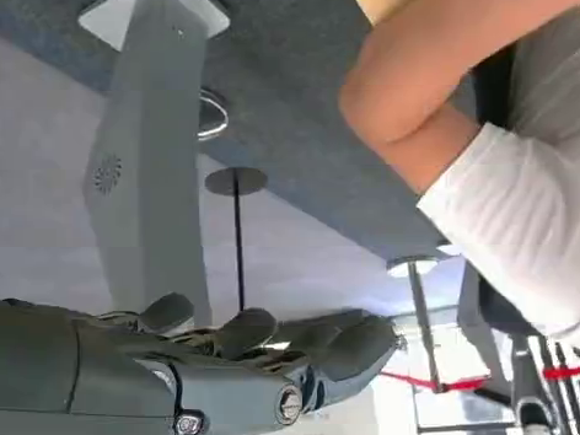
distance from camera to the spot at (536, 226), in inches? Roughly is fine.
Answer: 21 in
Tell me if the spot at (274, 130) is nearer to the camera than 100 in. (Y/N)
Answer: Y
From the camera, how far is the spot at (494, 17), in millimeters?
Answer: 390 mm
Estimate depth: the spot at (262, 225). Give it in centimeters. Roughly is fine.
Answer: 298 cm
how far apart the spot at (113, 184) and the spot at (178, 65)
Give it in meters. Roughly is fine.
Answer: 0.36 m
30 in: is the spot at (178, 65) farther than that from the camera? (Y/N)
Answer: Y
